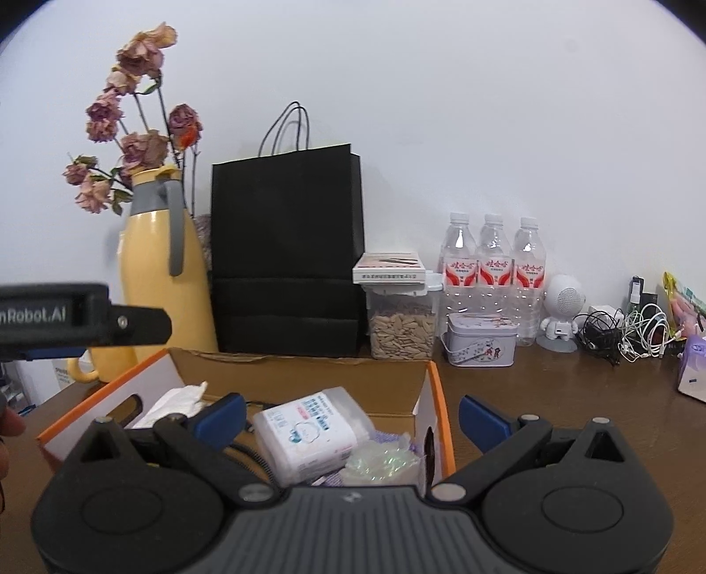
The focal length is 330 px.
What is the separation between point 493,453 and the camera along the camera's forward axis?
6.9 cm

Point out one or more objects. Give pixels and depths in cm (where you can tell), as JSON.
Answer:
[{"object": "crumpled white tissue", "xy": [174, 400], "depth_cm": 26.0}, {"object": "clear plastic cotton-swab container", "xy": [311, 431]}, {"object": "shiny wrapper", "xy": [382, 464], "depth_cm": 20.0}]

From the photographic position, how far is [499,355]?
458 mm

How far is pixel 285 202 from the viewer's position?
1.558ft

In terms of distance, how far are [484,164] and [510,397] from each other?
0.392 m

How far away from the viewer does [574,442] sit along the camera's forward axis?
6.9 cm

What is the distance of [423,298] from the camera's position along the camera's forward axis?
0.460 m

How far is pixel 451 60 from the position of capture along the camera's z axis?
0.444m

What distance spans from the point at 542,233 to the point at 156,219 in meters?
0.632

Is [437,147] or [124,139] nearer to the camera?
[124,139]

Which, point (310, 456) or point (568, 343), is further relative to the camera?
point (568, 343)

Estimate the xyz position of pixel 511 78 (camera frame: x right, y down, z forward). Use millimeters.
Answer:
(292, -445, 434)

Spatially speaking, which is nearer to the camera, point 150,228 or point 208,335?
point 150,228

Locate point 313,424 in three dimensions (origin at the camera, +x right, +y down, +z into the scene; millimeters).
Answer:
(-32, 81, 243)

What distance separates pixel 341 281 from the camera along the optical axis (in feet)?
1.589

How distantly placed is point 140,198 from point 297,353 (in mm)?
346

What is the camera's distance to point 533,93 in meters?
0.435

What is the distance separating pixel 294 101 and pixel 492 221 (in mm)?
424
